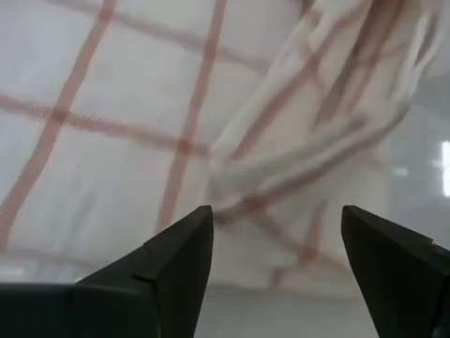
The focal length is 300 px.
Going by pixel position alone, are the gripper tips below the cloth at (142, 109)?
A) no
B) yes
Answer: B
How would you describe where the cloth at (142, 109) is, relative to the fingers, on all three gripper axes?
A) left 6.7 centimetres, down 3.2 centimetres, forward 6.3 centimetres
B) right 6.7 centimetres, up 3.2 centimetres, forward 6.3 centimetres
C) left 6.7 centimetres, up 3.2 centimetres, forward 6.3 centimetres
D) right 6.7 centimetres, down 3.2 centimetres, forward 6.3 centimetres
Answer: C
